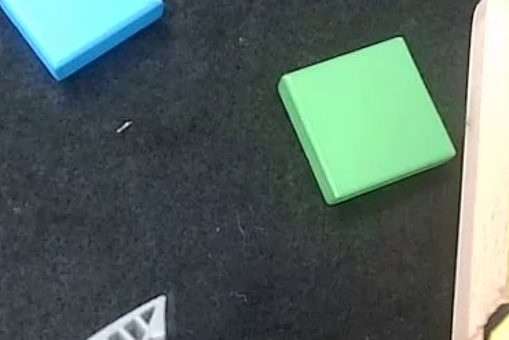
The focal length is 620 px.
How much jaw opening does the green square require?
It measures about 0.04 m.
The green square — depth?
Its depth is about 0.16 m.
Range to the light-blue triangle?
About 0.16 m from the camera.
